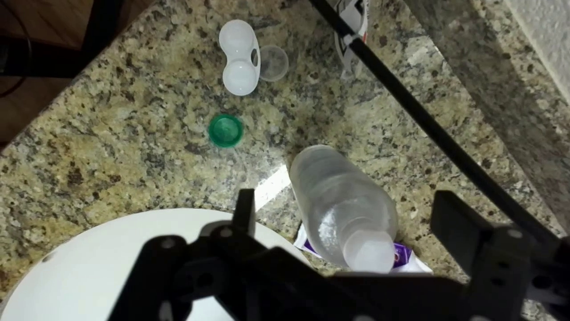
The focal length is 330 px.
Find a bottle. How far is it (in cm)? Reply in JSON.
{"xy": [347, 206], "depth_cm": 18.4}
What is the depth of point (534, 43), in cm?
22.0
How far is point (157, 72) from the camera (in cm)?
28.9
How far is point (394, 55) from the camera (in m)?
0.293
